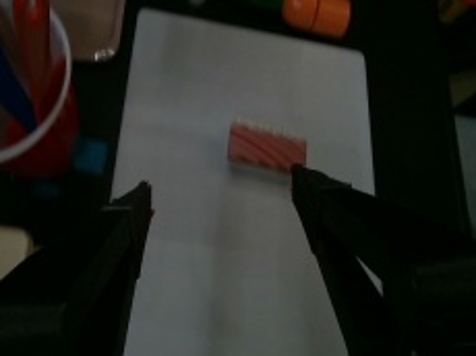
Query: Can you see the white cutting board? Write 1 for yes and 0 for no.
Result: 1
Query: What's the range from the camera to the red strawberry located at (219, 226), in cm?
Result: I can't answer that: there isn't a red strawberry in the photo.
